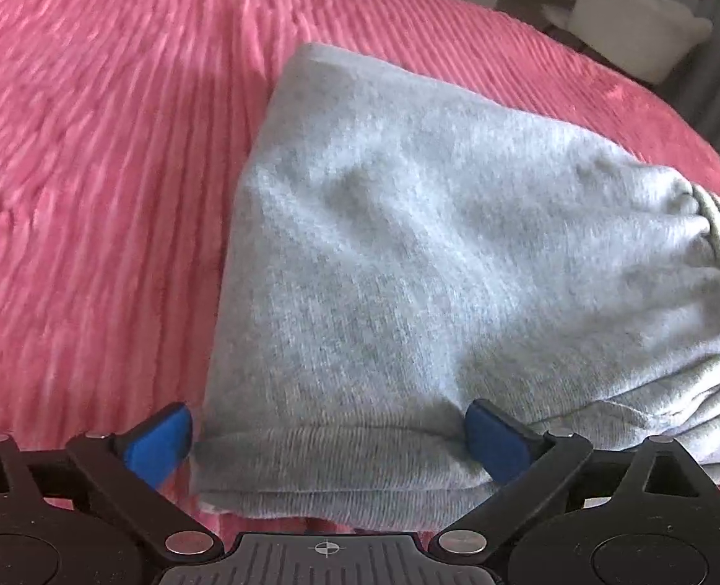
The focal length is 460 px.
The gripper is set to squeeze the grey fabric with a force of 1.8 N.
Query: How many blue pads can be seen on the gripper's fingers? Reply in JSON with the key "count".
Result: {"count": 2}
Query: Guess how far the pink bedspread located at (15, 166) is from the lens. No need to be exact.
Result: 8 inches
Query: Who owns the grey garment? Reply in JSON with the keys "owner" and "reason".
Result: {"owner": null, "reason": "The photo can't show who owns it."}
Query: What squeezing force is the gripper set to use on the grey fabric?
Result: 1.8 N
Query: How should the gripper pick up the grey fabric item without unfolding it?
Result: Pinch all the folded layers together at an edge and lift slowly.
